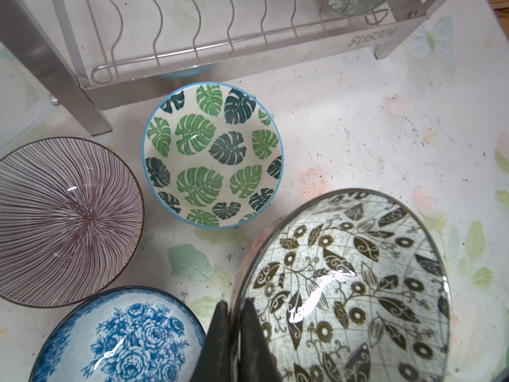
[request] To push the blue floral bowl at [119, 343] off the nearer of the photo's left and right edges, which side of it do I poke, right or left?
Options: right | left
[reply] right
[request] Dragging the striped bowl at [54, 221] to the left in the image: toward the centre or away from the centre?
Options: away from the centre | toward the centre
[reply] away from the centre
[request] To centre the blue floral bowl at [119, 343] in the photo, should the blue floral bowl at [119, 343] be slid left or right, as seen from the camera?
Options: right | left
[reply] right
